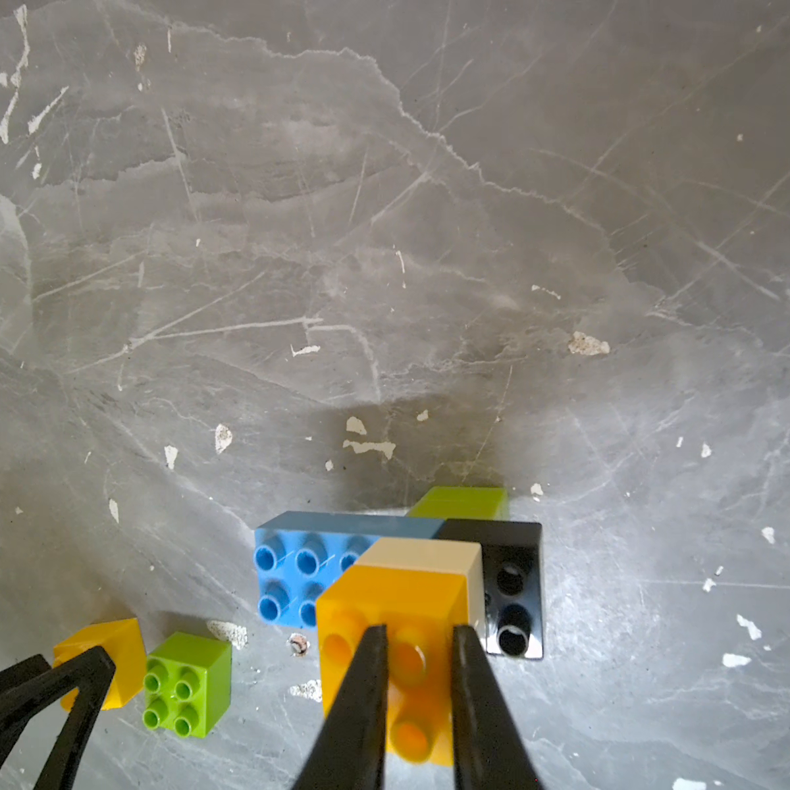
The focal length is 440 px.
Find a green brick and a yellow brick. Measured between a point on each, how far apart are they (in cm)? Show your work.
Green brick: pixel (188, 665), depth ~ 19.7 cm
Yellow brick: pixel (417, 602), depth ~ 8.9 cm
Offset across the image ~ 12.5 cm
Depth offset = 19.7 - 8.9 = 10.8 cm
Straight-line distance = sqrt(offset across the image**2 + depth offset**2) = sqrt(12.5**2 + 10.8**2) = 16.5 cm
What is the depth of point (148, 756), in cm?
22.3
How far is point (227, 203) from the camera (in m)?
0.194
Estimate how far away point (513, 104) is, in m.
0.171
